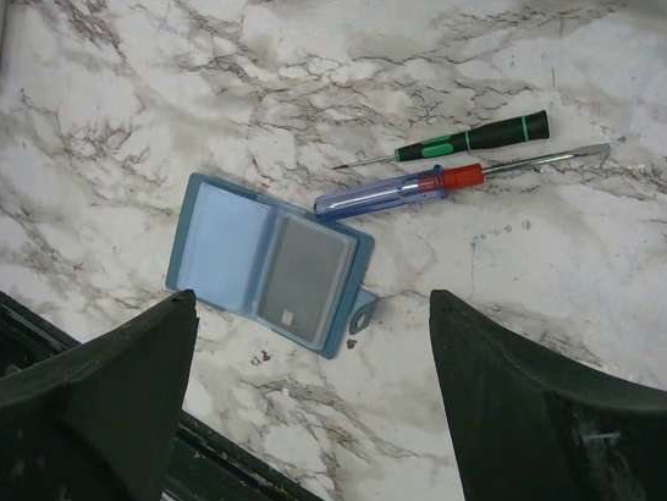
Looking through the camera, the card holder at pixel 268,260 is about 15 in away.
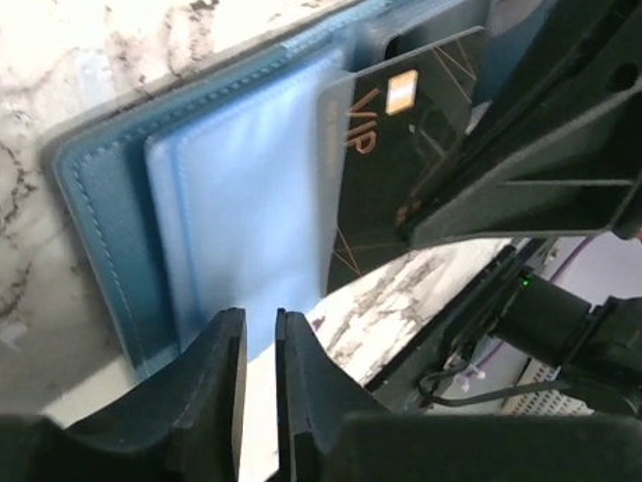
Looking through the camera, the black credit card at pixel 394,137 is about 6 in away.
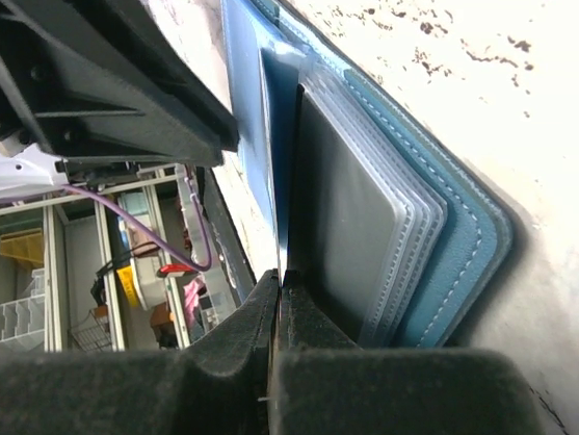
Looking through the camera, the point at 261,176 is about 7 in away.
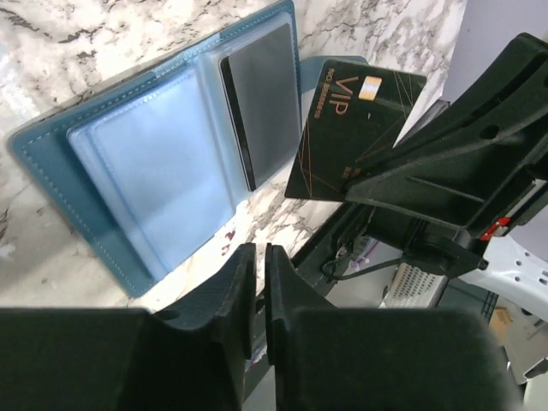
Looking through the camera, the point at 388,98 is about 7 in away.
